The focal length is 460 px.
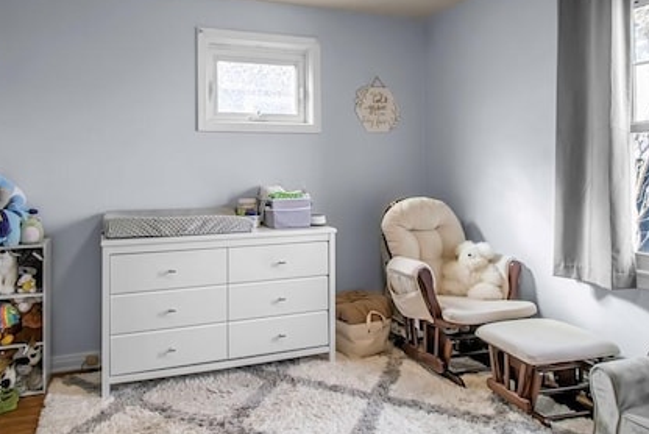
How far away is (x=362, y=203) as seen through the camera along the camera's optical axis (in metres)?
3.59

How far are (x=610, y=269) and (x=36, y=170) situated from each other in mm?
3120

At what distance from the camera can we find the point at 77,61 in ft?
8.41

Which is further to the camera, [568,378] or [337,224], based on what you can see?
[337,224]

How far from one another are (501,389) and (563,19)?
1994mm

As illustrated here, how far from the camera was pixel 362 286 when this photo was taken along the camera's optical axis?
365 cm

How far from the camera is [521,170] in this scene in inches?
121

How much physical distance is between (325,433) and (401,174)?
2.10m

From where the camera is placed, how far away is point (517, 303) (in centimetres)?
290

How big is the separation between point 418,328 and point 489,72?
1750 millimetres

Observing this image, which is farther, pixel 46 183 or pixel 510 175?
pixel 510 175

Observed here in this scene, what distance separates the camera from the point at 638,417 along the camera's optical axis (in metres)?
2.08

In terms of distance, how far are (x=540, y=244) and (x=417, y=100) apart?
1422mm

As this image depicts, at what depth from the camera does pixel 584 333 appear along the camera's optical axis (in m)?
2.60

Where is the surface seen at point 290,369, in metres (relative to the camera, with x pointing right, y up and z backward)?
(-0.22, -0.90, -2.85)

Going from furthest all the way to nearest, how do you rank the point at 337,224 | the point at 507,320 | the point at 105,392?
the point at 337,224, the point at 507,320, the point at 105,392

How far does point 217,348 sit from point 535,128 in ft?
7.51

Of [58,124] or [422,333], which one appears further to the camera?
[422,333]

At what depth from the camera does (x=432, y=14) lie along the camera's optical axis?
362 cm

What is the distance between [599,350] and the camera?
8.18 ft

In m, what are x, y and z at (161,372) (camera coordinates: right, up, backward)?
(-0.91, -0.85, -2.53)

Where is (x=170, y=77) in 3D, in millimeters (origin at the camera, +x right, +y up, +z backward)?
(-1007, 915, -2829)

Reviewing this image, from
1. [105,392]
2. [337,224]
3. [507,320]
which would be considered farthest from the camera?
[337,224]
